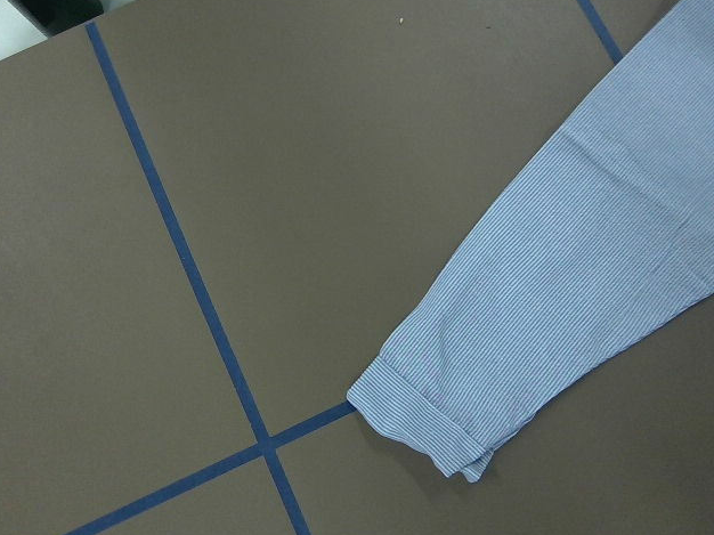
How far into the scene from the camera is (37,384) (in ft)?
1.383

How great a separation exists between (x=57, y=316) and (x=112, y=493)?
14.6cm

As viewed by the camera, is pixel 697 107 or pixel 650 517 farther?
pixel 697 107

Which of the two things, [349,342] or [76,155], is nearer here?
[349,342]

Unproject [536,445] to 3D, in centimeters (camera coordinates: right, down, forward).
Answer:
(13.8, 13.6, 40.6)

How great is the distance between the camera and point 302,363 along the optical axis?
0.419 m

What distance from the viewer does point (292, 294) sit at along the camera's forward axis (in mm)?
427

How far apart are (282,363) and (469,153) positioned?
229 millimetres

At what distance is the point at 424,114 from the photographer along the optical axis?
1.460ft

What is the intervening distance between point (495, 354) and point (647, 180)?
7.43 inches

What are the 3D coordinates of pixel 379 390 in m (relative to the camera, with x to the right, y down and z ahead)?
(0.017, 0.095, 0.408)

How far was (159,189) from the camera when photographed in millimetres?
442

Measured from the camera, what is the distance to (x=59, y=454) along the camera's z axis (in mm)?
413

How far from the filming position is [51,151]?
0.449 meters

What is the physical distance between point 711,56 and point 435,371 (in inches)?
13.91

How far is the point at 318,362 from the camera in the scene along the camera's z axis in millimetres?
419

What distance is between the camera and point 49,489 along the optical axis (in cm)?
41.0

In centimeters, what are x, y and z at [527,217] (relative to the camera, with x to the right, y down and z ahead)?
(13.8, -4.1, 42.9)

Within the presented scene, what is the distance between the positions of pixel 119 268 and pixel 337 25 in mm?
275

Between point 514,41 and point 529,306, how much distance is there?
22.6cm
